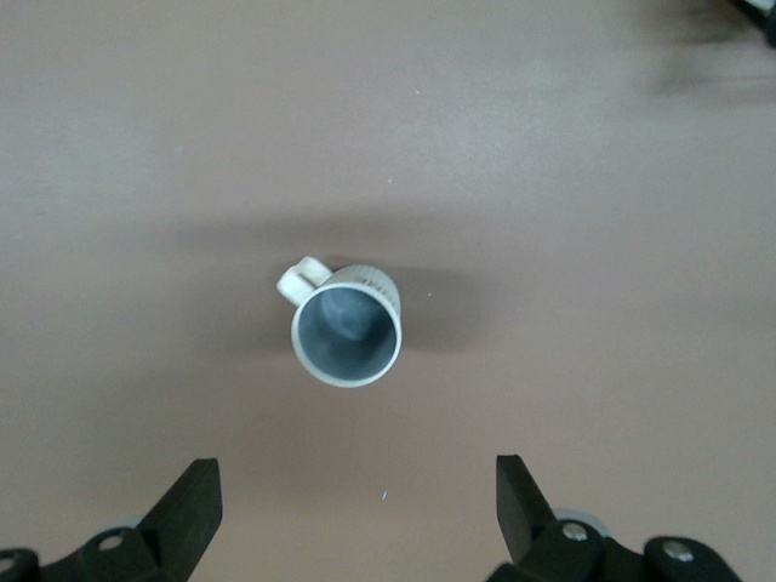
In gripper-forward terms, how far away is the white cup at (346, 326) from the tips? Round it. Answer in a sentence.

Depth-wise, along the approach, the white cup at (346, 326) lies in front of the fingers by 0.28 m.

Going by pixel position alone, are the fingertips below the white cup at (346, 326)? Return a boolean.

True.

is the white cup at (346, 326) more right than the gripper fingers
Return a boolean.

false

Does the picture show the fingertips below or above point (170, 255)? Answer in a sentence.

The fingertips appear below point (170, 255) in the picture.

